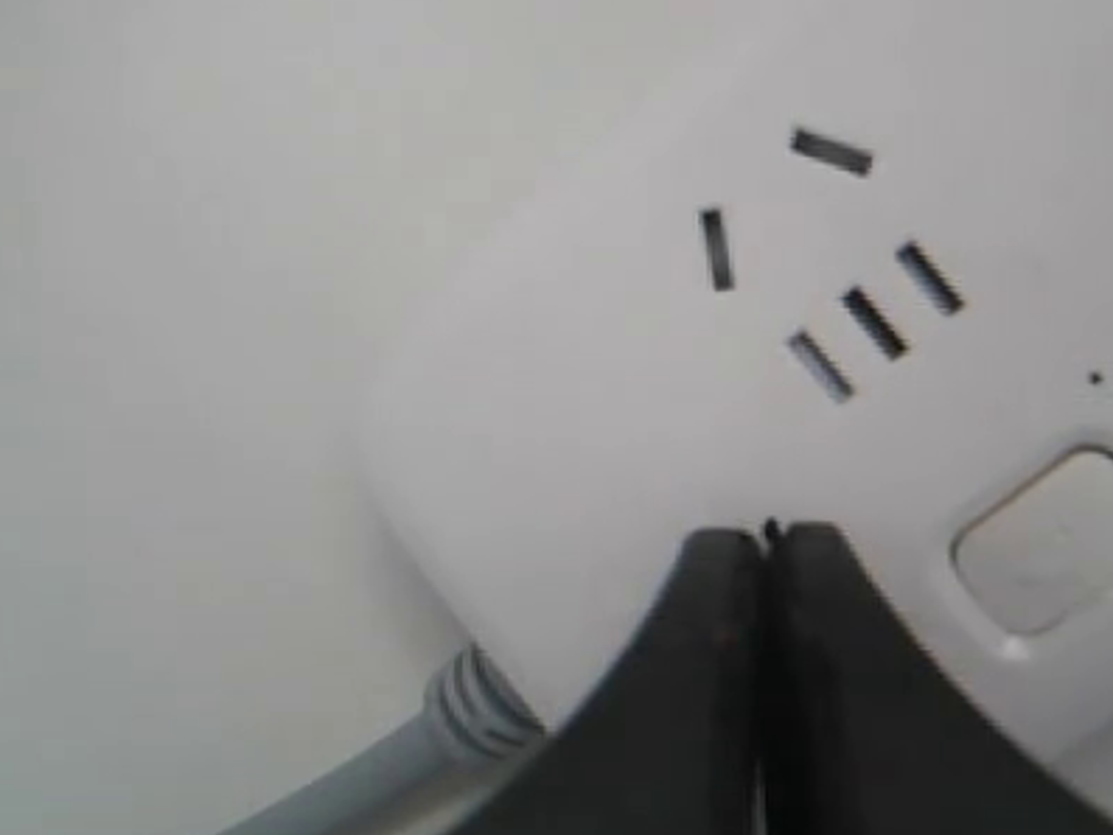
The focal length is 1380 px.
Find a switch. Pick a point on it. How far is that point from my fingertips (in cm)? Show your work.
Where the fingertips would meet: at (774, 686), depth: about 12.0 cm
Switch: at (1080, 528), depth: about 11.6 cm
Forward = object depth - fingertip depth = 11.6 - 12.0 = -0.4 cm
Right of the fingertips: about 2.6 cm
Down from the fingertips: about -1.4 cm
Total distance = sqrt(forward^2 + right^2 + down^2) = sqrt((-0.4)^2 + 2.6^2 + (-1.4)^2) = 3.0 cm
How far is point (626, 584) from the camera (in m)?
0.121
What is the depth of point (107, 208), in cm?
15.6
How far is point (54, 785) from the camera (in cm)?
16.6
